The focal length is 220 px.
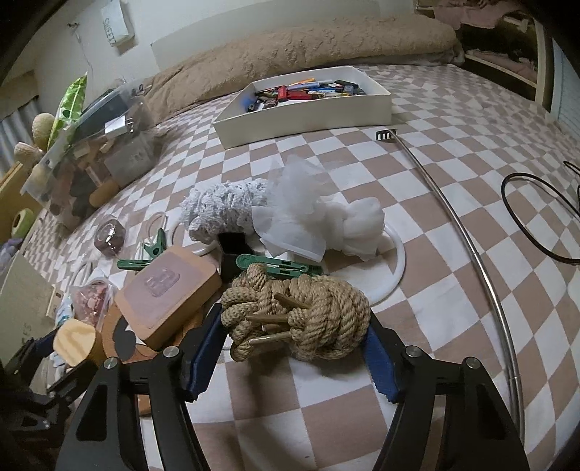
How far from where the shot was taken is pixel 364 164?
217 millimetres

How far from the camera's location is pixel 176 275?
0.14m

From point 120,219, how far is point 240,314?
0.32 metres

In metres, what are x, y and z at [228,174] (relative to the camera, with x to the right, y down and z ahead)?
(-0.080, -0.095, 0.265)

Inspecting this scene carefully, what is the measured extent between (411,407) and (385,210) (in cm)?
15.2

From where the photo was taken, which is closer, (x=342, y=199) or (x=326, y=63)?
(x=342, y=199)

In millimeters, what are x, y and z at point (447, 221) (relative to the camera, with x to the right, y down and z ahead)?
(124, -22, 148)

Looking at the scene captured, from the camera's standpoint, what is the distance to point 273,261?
5.33 inches

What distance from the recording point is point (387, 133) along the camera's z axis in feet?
0.78

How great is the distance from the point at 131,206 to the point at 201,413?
0.33 meters

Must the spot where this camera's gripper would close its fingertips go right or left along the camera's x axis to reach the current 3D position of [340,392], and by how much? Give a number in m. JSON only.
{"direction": "right", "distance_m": 0.024}

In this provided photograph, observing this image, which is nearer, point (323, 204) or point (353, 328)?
point (353, 328)

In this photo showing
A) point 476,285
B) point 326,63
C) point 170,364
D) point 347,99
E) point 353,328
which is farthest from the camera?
point 326,63

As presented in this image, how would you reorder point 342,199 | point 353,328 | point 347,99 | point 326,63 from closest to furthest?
point 353,328 → point 342,199 → point 347,99 → point 326,63

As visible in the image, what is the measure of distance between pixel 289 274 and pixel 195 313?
0.228 feet

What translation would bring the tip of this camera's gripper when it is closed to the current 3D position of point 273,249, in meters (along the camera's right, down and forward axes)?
(-0.012, -0.036, 0.003)

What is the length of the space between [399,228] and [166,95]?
3.101 ft

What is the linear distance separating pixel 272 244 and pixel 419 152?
21.0cm

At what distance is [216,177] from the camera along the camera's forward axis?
26.7 cm

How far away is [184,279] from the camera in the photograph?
14.0 centimetres

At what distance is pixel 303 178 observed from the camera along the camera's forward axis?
121mm

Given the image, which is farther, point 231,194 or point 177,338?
point 231,194

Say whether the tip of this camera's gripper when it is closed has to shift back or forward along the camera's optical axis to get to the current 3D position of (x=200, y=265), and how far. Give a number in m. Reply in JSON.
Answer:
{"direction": "forward", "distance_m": 0.019}

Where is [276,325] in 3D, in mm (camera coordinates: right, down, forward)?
(-7, 34, 95)

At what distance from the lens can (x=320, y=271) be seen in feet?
0.46

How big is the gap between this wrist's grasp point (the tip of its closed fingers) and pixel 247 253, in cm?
5.2

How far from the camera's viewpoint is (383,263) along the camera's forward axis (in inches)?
5.58
